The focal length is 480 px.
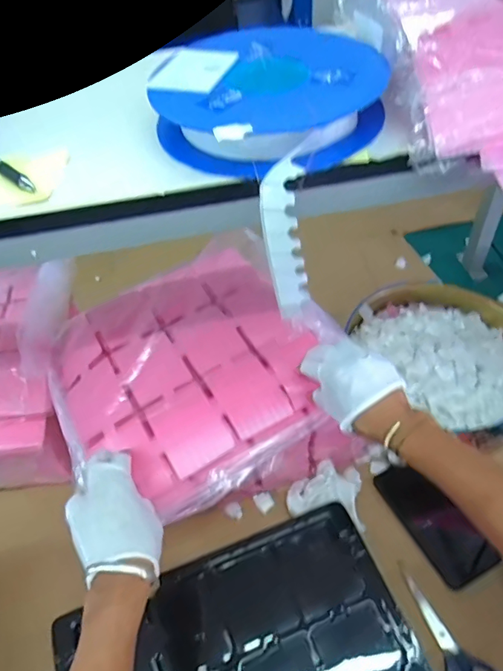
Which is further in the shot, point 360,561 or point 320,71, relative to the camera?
point 360,561

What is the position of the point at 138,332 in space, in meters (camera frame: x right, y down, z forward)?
(-0.153, -0.004, 0.652)

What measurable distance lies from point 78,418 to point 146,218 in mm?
293

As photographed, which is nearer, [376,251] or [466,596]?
[466,596]

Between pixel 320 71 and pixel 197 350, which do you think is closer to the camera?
pixel 320 71

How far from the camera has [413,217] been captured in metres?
1.003

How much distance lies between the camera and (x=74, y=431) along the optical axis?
1.937ft

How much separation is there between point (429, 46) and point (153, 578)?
500 mm

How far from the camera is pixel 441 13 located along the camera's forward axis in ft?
1.246

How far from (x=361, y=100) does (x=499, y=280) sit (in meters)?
0.713

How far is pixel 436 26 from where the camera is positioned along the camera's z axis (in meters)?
0.376

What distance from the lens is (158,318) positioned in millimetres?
664

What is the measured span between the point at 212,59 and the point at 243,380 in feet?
1.129

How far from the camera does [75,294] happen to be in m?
0.997

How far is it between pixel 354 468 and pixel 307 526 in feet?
0.434

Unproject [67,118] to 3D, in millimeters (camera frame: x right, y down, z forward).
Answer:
(-168, -198, 440)

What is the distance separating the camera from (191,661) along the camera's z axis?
641 millimetres

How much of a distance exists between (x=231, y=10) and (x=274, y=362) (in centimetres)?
168.4

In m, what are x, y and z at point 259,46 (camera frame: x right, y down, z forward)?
(0.008, -0.275, 0.459)

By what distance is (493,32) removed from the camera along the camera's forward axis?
366 mm

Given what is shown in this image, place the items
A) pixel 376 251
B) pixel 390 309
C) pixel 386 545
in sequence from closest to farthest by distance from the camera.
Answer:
pixel 386 545
pixel 390 309
pixel 376 251

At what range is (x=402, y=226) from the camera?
1015mm

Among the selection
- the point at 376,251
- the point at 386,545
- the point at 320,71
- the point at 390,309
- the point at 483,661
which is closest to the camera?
the point at 320,71
